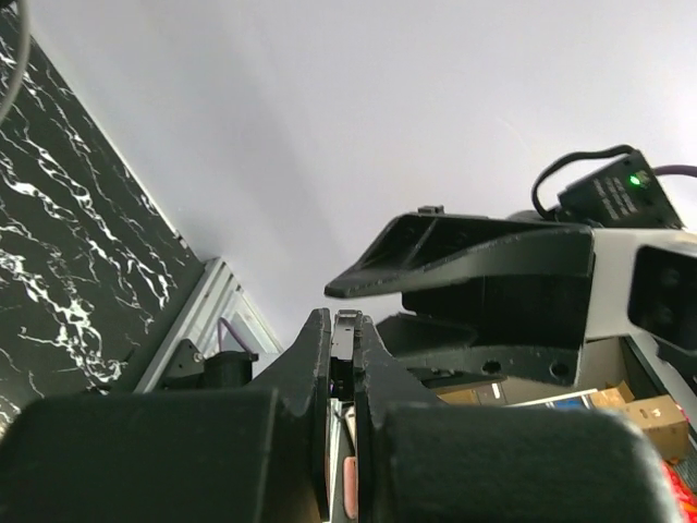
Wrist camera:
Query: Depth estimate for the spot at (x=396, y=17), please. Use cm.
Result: ~58.3 centimeters
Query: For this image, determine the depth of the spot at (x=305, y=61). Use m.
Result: ~0.622 meters
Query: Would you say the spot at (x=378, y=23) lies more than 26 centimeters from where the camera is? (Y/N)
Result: Y
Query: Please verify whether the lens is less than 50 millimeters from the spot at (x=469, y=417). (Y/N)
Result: Y
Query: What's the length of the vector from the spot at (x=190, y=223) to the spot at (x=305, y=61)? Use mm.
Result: ~361 millimeters
